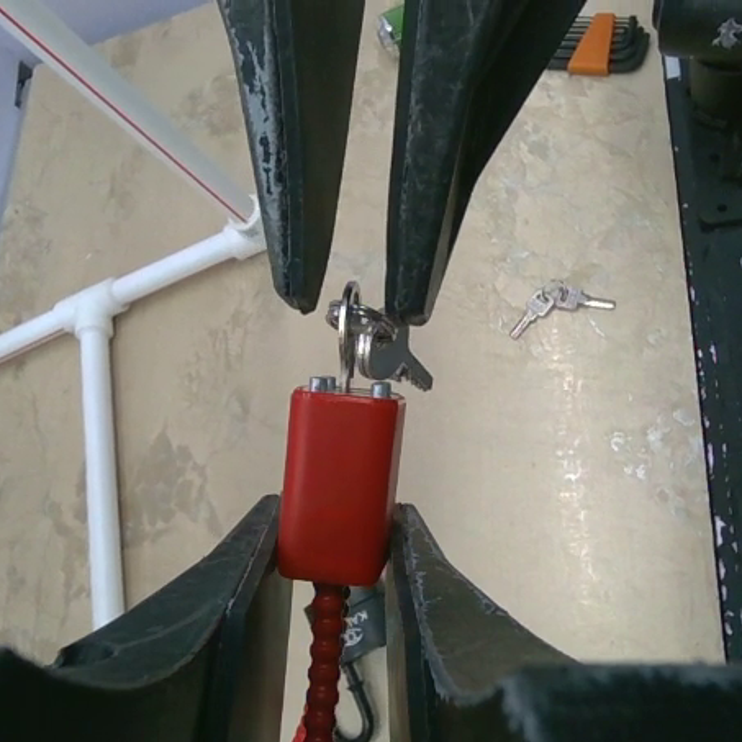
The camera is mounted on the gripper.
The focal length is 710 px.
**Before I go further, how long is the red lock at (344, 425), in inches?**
1.2 inches

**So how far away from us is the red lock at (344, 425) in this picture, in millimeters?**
110 millimeters

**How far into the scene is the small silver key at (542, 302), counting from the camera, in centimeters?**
51.8 centimeters

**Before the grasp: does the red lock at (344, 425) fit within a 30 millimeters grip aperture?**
Yep

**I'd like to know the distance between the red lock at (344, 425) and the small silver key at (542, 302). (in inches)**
17.1 inches

